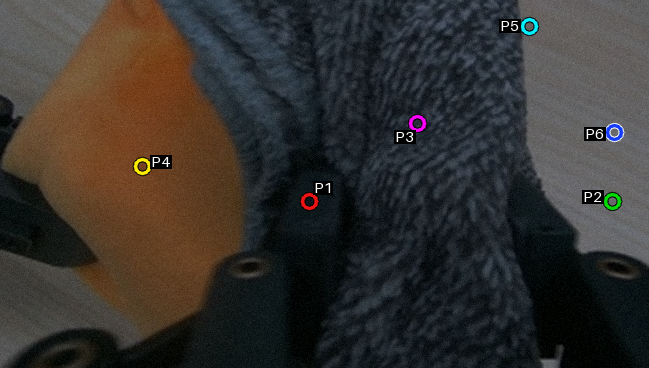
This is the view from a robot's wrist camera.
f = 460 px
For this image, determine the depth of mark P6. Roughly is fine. 25cm
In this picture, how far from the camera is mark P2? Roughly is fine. 23cm
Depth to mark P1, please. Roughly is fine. 9cm
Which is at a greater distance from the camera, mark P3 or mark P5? mark P5
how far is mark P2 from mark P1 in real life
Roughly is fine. 21cm
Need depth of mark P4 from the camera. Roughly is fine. 13cm
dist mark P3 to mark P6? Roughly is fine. 22cm
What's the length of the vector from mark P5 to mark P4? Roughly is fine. 27cm
